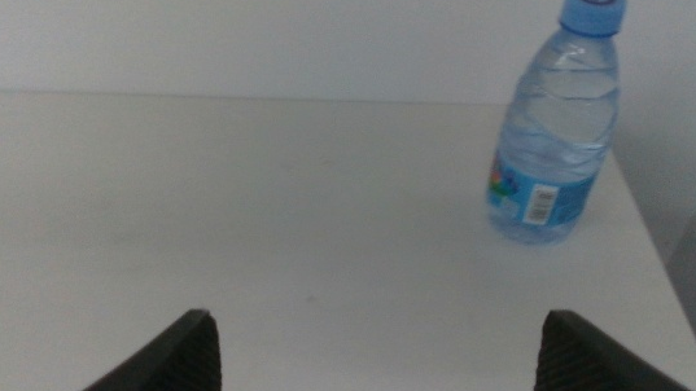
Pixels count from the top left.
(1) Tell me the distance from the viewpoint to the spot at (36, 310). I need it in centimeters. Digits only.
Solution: 35.5
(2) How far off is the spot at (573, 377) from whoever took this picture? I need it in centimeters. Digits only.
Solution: 10.2
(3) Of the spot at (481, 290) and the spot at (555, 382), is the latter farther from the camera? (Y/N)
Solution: N
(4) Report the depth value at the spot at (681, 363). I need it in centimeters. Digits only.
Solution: 33.4
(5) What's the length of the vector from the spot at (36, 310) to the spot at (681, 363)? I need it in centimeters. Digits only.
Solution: 37.7
